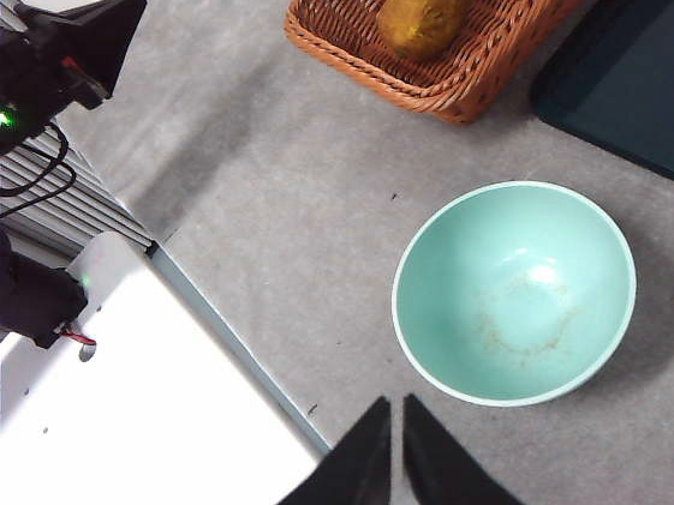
Test: the bowl at column 514, row 292 width greater than 0.09 m?
Answer:
yep
